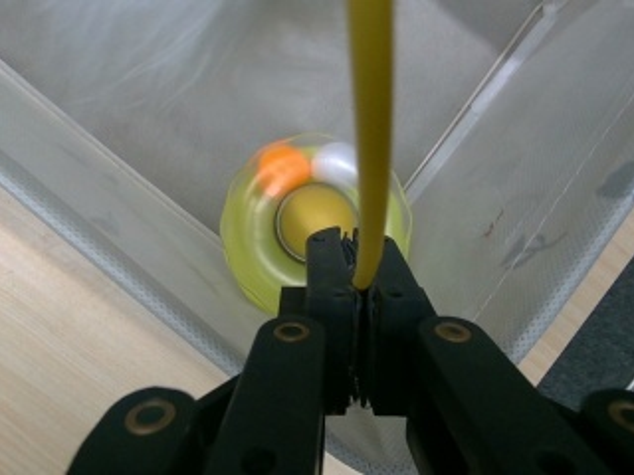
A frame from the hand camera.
**Question:** From the spot at 448,190, how far is the spot at 512,206?
A) 8.8 cm
B) 18.1 cm
**Answer:** A)

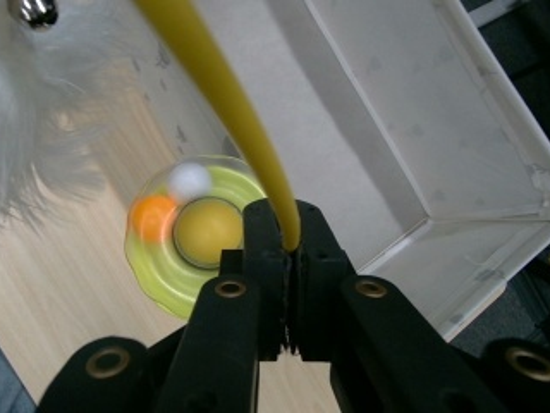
**Question:** From the spot at 158,154, how far is the spot at 150,159?
**Answer:** 1.2 cm.

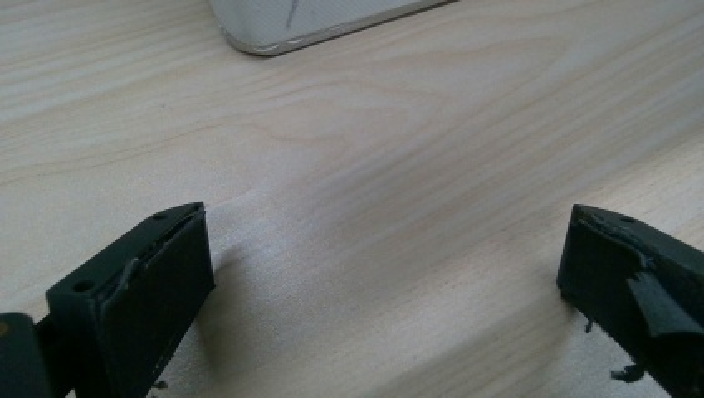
**Question:** From the spot at 19,266, how far is the spot at 522,334?
A) 10.3 cm
B) 18.1 cm
**Answer:** B)

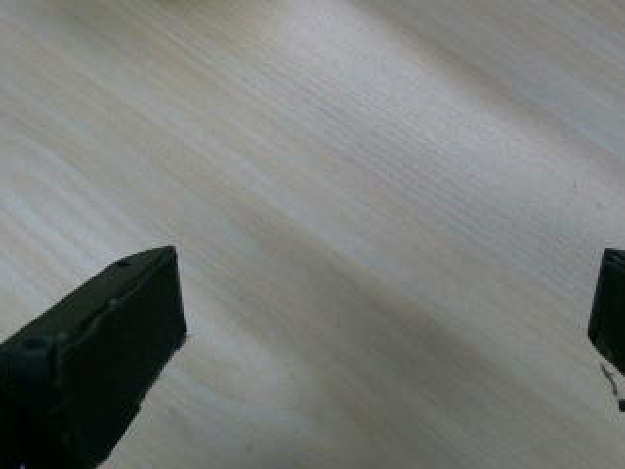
**Question:** From the spot at 581,319, how far is the spot at 202,204?
A) 6.7 cm
B) 13.2 cm
**Answer:** B)

